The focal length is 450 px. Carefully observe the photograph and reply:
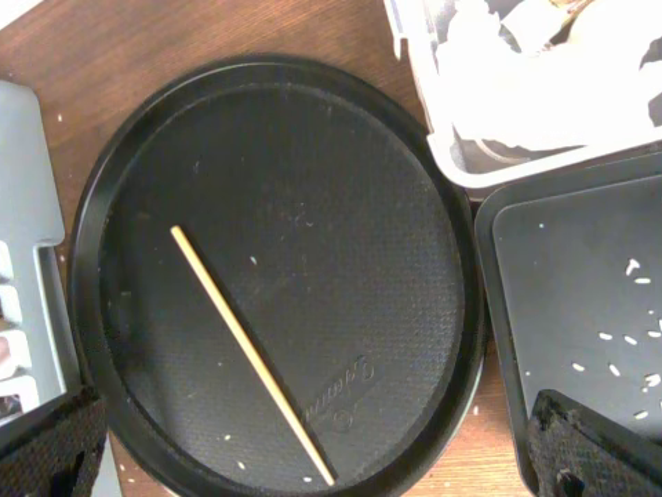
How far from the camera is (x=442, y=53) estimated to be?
287 mm

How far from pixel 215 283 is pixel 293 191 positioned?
102 mm

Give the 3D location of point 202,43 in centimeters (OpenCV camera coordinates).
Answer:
(-10.9, -17.3, 37.3)

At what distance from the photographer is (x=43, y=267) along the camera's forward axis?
1.310 feet

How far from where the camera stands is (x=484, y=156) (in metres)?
0.285

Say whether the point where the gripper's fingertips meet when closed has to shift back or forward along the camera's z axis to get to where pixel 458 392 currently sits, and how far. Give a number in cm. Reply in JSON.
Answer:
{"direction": "forward", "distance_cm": 20.0}

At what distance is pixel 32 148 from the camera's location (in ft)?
1.381

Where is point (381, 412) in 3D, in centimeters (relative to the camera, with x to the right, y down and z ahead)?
(3.6, 11.7, 32.1)

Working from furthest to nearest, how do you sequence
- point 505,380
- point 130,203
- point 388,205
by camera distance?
point 130,203, point 388,205, point 505,380

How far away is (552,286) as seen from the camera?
0.925 ft

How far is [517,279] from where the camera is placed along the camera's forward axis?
0.948 ft

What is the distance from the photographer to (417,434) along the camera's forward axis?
0.312 m

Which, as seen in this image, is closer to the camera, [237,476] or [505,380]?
[505,380]

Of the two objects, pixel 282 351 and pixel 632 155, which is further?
pixel 282 351

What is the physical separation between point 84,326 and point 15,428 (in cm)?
38.2

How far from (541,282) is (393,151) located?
0.129 metres

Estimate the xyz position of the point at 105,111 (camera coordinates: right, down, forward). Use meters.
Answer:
(-0.212, -0.129, 0.411)

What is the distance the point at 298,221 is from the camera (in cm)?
34.0

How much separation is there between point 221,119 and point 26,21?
27.1 centimetres

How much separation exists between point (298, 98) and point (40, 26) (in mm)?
308

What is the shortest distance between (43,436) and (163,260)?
328mm

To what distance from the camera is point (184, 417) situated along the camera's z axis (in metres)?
0.382

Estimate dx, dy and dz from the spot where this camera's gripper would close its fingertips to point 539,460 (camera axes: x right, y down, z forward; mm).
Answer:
(47, 9, -2)

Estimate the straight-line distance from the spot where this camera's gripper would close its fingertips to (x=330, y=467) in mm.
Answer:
273

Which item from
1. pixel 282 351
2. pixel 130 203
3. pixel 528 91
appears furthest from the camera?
pixel 130 203

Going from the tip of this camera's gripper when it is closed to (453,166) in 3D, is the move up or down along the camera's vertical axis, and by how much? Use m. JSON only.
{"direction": "up", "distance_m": 0.072}

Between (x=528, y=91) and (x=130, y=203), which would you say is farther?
(x=130, y=203)
